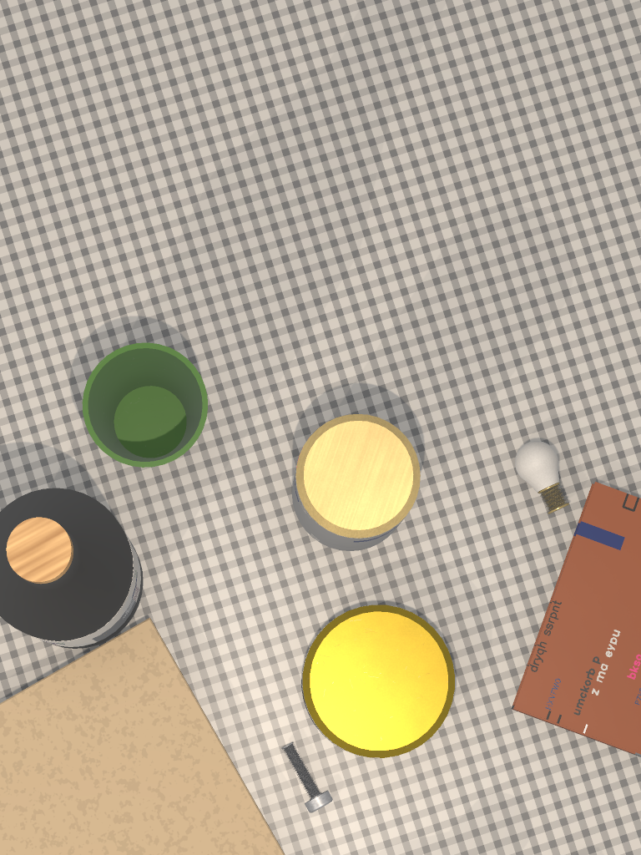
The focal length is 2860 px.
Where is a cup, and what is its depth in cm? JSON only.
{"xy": [144, 405], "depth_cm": 162.6}
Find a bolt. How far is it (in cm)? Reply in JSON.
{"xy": [308, 781], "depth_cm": 160.1}
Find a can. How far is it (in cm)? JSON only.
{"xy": [378, 681], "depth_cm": 158.2}
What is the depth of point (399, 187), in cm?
164.7
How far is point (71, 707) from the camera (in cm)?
158.7
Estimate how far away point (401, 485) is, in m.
1.507
